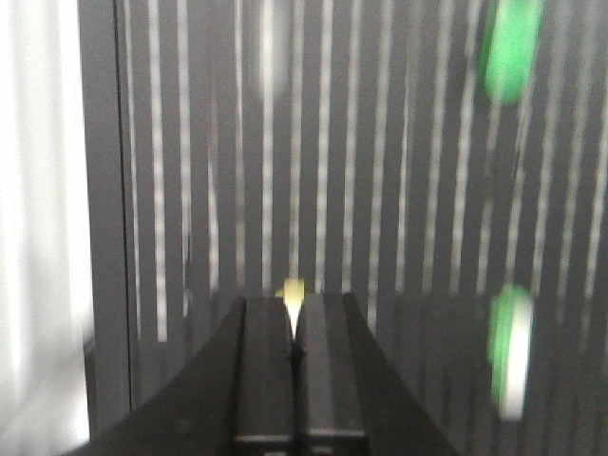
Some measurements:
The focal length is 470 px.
The distance between the lens and the spot at <280, 234> is 0.280m.
The z-distance from the camera to the spot at <123, 283> is 0.275m.
The segment joining the spot at <311, 83> and the spot at <280, 234> has a length of 0.089m.
As the crow flies, the spot at <451, 174> to the spot at <123, 283> is 0.198m.
The distance between the camera and the spot at <451, 174> comes out to 0.261m.
